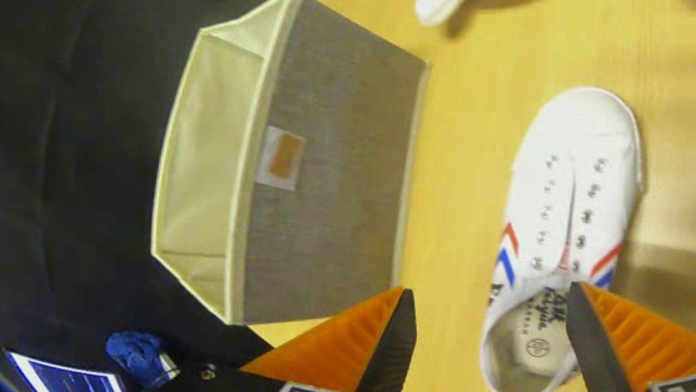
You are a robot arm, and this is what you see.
> What's the z-distance of the surface at x=238, y=26 from the camera (centimeters)? Roughly is fine. Leave out the unit.
37
> camera to the surface at x=155, y=163 longer than camera to the surface at x=414, y=75? Answer yes or no.
yes
> please estimate depth for the surface at x=232, y=314
Answer in centimeters. Roughly is fine. Leave out the unit.
28
> The surface at x=168, y=115 closer than 50 cm to the lens? Answer yes or no.
no
